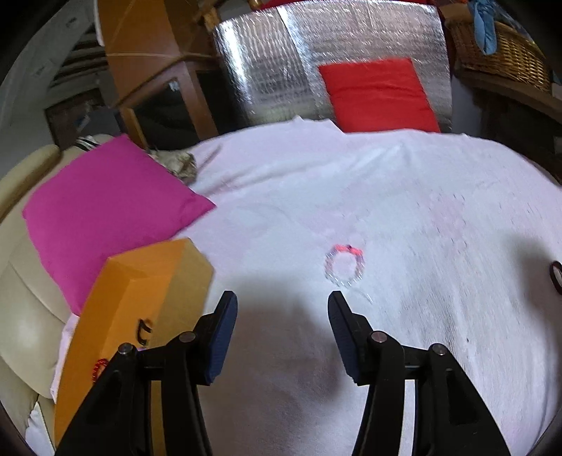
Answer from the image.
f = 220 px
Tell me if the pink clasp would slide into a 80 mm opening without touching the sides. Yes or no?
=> Yes
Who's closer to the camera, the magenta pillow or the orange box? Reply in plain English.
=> The orange box is the nearer one.
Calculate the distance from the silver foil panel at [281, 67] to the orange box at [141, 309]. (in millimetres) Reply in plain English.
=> Roughly 923 mm in a straight line.
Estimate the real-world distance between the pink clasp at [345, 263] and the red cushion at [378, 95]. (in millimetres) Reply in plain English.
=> It comes to 690 mm.
